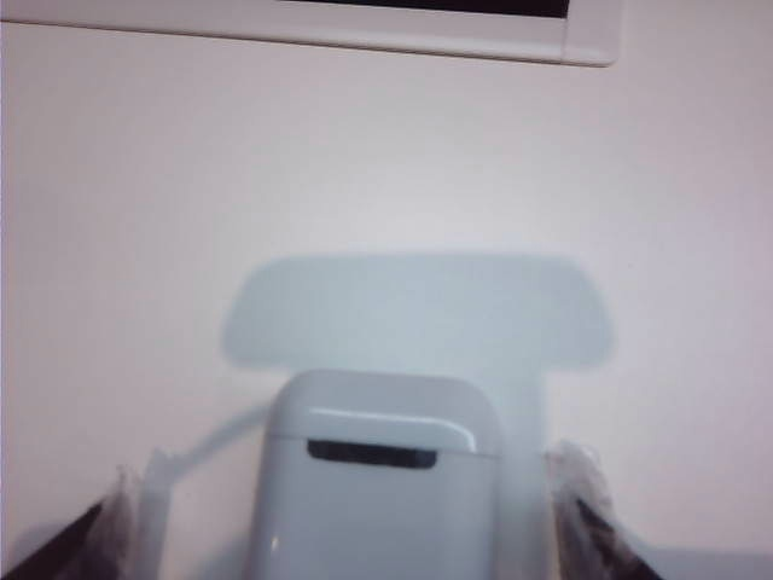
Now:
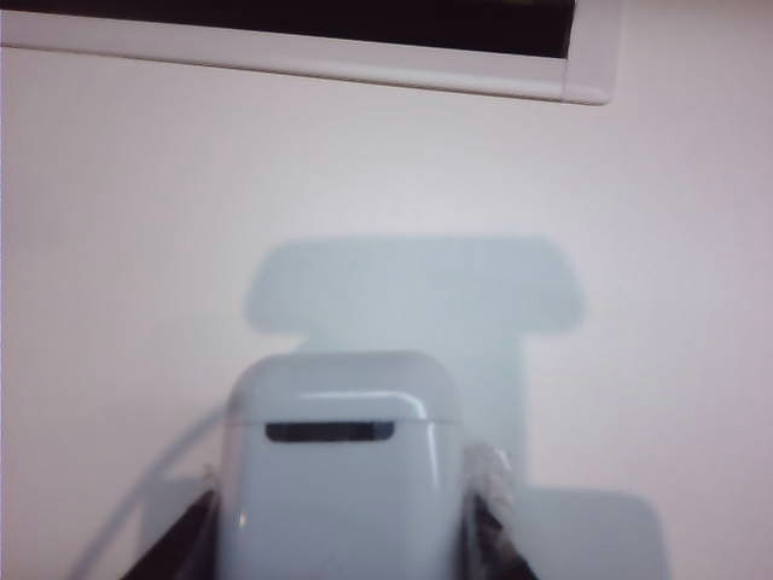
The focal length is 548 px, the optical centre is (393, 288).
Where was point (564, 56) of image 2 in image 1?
[564, 15]
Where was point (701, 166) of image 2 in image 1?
[712, 126]
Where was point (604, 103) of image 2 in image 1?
[607, 64]
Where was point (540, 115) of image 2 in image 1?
[540, 77]
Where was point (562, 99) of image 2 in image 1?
[563, 61]
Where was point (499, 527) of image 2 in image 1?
on the gripper
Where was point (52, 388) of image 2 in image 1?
out of view
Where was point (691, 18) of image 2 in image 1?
out of view
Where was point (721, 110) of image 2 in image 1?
[732, 70]
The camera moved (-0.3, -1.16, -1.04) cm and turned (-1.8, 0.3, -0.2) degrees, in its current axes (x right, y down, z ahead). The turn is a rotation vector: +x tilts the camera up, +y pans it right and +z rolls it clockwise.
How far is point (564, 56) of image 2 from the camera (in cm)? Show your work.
Same point in image 1: (564, 15)
Lens distortion: small
Without the rotation = (564, 15) rotated by (1.8, -0.3, 0.2) degrees = (565, -6)
Parallax in y = -6 - 56 = -62 px
Pixels from centre = -6 - 288 = -294 px
Depth = (focal length * move down - pixels from centre * move ahead) / parallax = (548 * (-1.16) - (-294) * (-1.04)) / (-62) = (-635.68 - 305.76) / (-62) = -941.44 / (-62) = 15.2 cm
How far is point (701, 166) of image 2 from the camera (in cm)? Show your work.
Same point in image 1: (712, 126)
Lens distortion: small
Without the rotation = (712, 126) rotated by (1.8, -0.3, 0.2) degrees = (712, 109)
Parallax in y = 109 - 166 = -57 px
Pixels from centre = 109 - 288 = -179 px
Depth = (focal length * move down - pixels from centre * move ahead) / parallax = (548 * (-1.16) - (-179) * (-1.04)) / (-57) = (-635.68 - 186.16) / (-57) = -821.84 / (-57) = 14.4 cm
